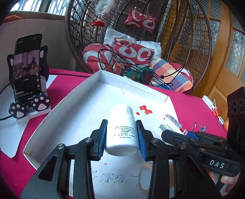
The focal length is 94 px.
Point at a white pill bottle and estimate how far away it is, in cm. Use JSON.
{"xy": [121, 130], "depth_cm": 8.7}
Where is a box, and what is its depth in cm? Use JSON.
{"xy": [173, 121], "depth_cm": 11.8}
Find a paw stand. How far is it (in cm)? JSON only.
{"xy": [41, 102], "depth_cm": 13.2}
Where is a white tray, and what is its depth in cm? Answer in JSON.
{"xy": [95, 85], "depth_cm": 27.8}
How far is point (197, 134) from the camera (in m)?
0.114
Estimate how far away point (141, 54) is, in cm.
72.1
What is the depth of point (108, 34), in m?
0.646
